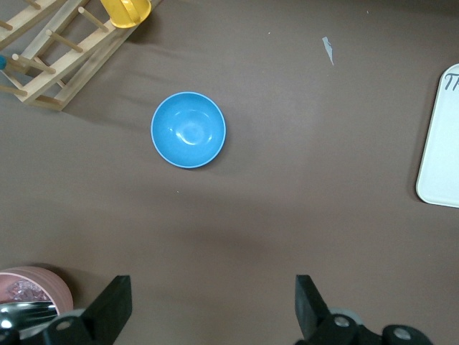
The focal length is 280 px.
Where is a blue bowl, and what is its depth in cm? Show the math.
Location: (188, 127)
Opposite edges: (188, 92), (188, 167)
Span in the image = 167 - 92 = 75 px
Actual span ≈ 13.5 cm
Depth = focal length · actual span / span in the image = 280 · 13.5 / 75 = 50.4 cm
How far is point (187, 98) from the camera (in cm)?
50.1
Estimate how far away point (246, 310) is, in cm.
58.2
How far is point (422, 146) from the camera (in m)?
0.53
